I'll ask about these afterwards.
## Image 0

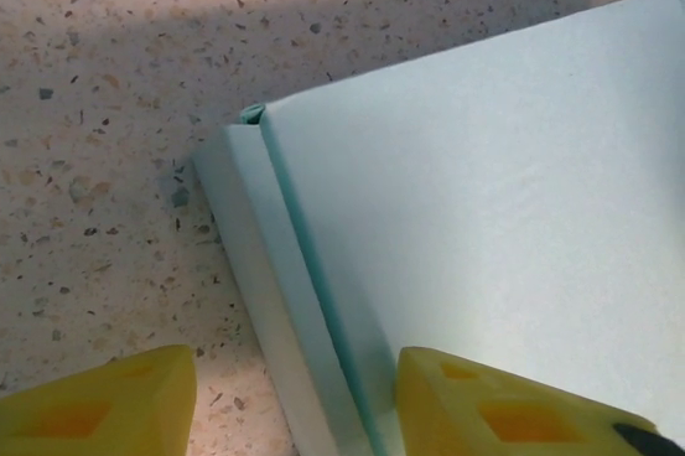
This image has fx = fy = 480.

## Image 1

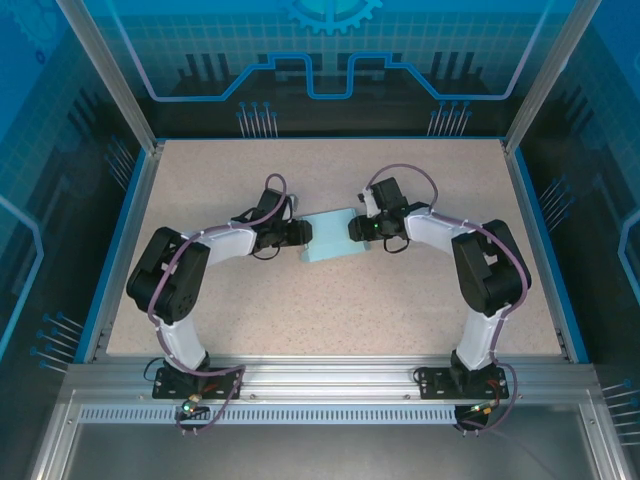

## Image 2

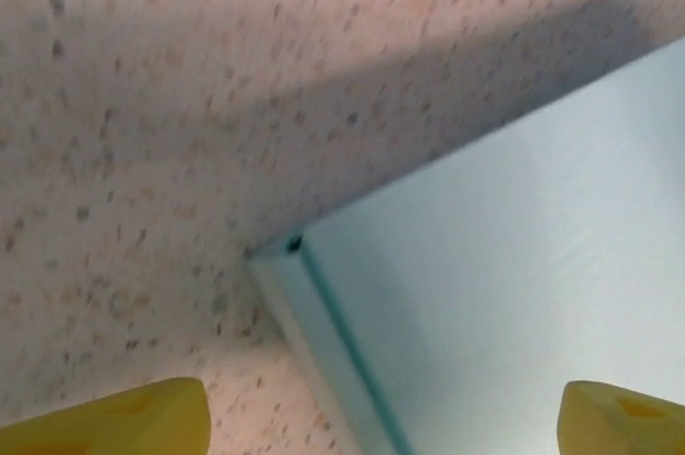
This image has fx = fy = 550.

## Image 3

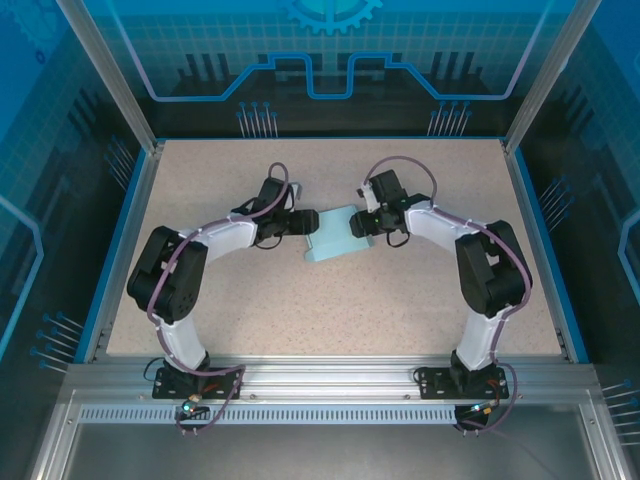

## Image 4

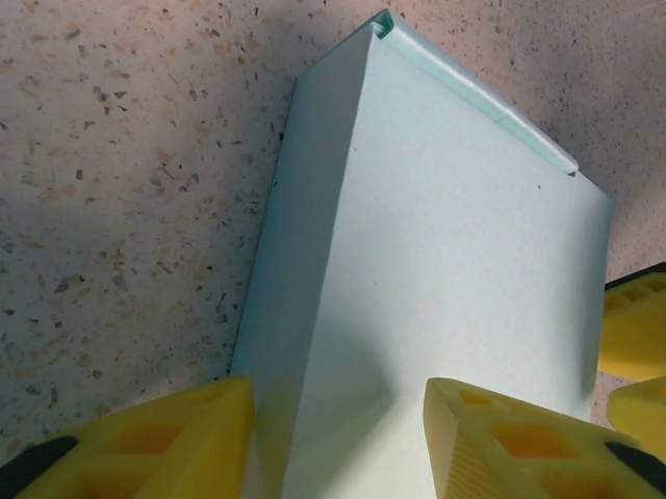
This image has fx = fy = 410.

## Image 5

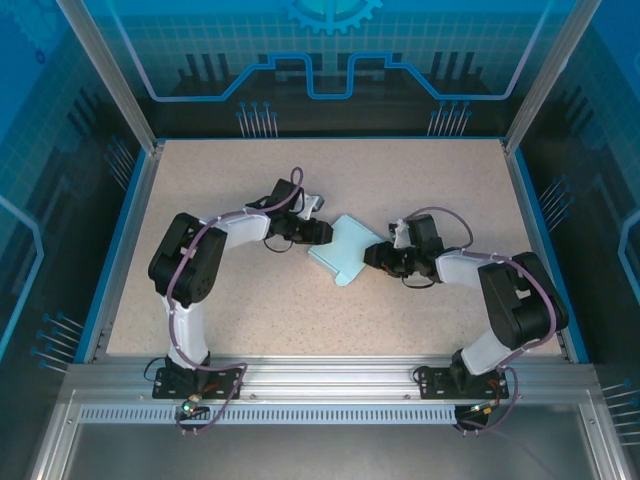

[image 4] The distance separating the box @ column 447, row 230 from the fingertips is 0.05 metres.
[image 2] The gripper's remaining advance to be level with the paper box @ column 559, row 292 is 0.04 metres.
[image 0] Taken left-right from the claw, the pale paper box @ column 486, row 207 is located 0.04 metres to the right.
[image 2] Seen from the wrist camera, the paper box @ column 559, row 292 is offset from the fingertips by 0.04 metres to the right.
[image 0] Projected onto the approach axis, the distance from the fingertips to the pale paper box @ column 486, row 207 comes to 0.03 metres.
